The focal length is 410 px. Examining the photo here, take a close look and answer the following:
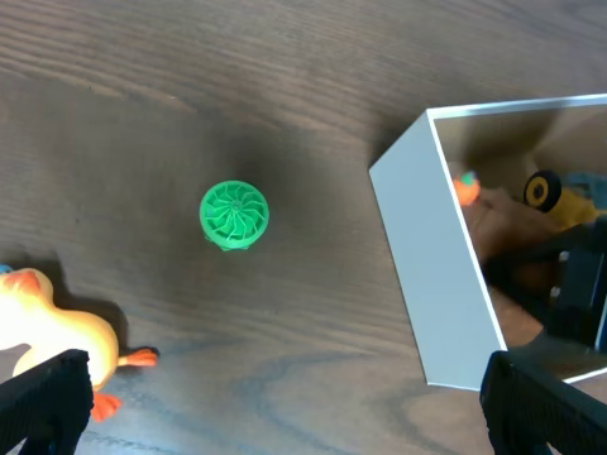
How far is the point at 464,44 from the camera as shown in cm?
44.8

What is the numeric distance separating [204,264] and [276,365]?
3.69 inches

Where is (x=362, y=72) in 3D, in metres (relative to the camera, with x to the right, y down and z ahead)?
(0.057, -0.151, 0.404)

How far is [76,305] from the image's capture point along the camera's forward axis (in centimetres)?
28.3

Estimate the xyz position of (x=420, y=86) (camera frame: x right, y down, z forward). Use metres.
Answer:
(0.116, -0.141, 0.416)

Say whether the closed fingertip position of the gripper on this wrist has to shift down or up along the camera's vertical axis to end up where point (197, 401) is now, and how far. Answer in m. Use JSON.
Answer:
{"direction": "down", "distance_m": 0.089}

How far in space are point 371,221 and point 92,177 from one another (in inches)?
9.06

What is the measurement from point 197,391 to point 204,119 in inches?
8.58

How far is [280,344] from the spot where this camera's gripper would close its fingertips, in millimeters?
223

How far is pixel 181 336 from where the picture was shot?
0.967ft

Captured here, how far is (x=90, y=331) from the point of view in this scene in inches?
9.83

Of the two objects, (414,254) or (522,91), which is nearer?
(414,254)

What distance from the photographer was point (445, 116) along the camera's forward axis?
0.944 feet

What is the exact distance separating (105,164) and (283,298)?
176 mm

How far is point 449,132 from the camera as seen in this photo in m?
0.311

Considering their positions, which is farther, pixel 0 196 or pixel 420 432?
pixel 420 432

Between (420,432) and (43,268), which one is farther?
(420,432)

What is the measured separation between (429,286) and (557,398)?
233mm

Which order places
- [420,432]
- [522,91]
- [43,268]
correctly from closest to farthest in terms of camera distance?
[43,268] → [420,432] → [522,91]

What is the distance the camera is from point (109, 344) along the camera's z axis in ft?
0.832

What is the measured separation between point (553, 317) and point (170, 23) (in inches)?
14.73

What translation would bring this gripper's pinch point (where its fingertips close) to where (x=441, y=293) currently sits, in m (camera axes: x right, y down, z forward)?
(0.101, 0.012, 0.193)

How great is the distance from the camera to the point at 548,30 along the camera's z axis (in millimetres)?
486

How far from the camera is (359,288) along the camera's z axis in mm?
340

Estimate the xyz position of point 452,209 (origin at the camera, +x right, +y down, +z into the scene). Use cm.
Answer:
(9.3, -1.2, 26.4)

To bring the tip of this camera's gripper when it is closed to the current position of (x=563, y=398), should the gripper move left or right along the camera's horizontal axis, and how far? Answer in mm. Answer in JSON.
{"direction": "right", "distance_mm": 51}

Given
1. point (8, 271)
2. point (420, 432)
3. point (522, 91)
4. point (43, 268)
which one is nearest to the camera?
point (8, 271)
